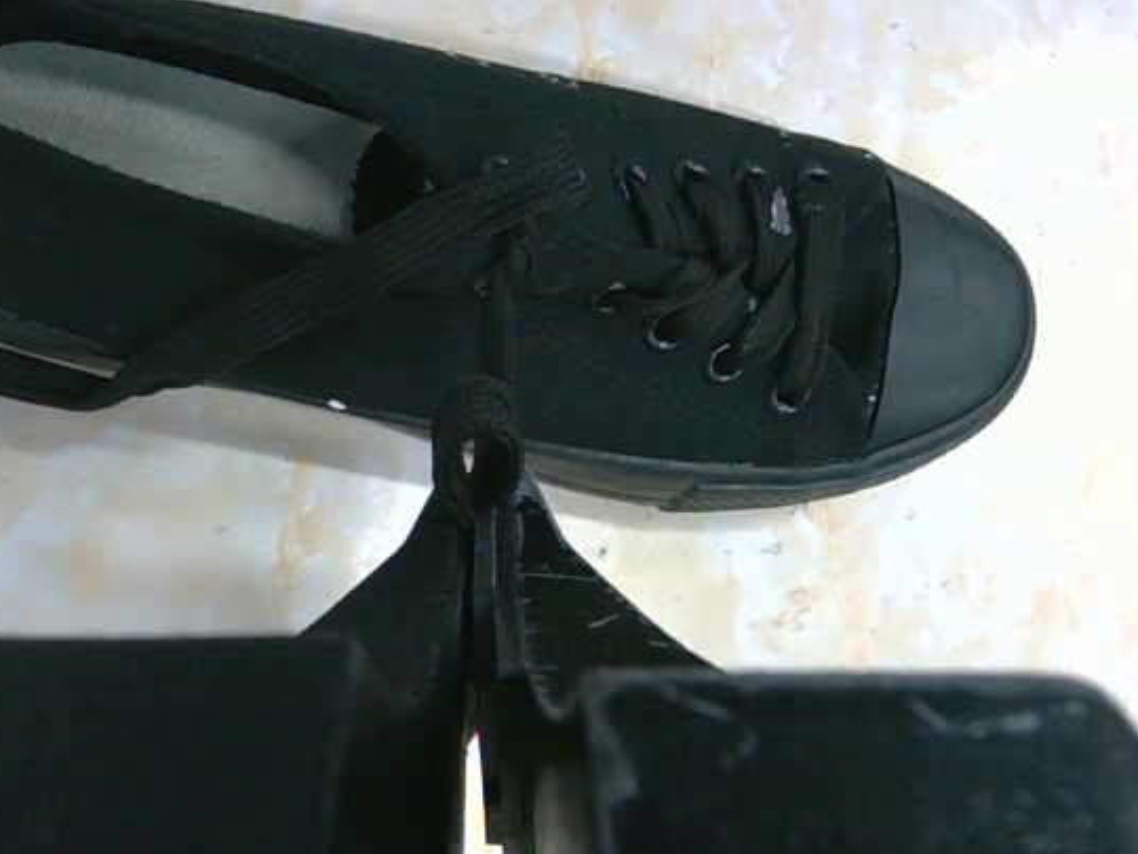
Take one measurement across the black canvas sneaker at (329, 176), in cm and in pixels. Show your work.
Real span ≈ 6.7 cm
Edges: (285, 397), (358, 35)
Span in pixels = √((358 - 285)² + (397 - 35)²) = 369 px
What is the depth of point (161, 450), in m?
0.190
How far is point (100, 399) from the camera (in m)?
0.163
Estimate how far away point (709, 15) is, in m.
0.247
